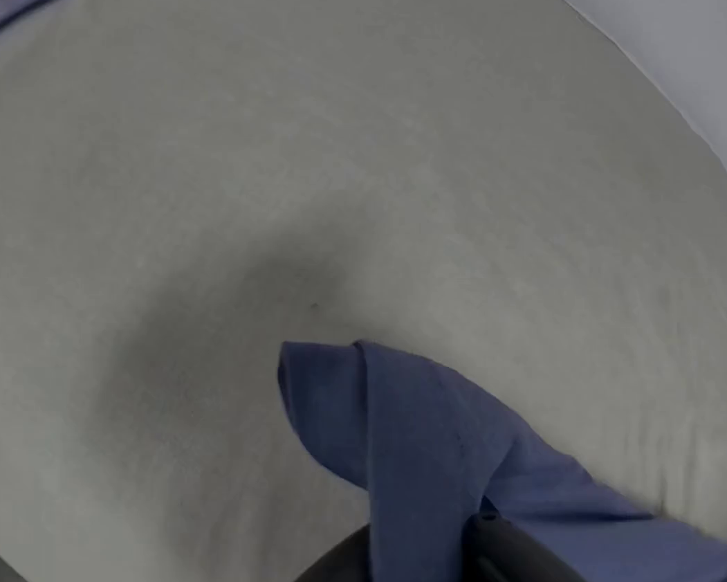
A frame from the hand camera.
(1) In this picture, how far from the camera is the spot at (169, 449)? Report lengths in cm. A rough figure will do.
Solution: Looks like 16 centimeters.
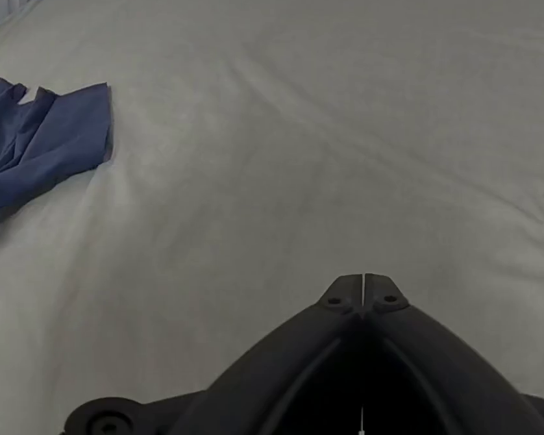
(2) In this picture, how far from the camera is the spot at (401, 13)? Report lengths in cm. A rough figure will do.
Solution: Looks like 52 centimeters.
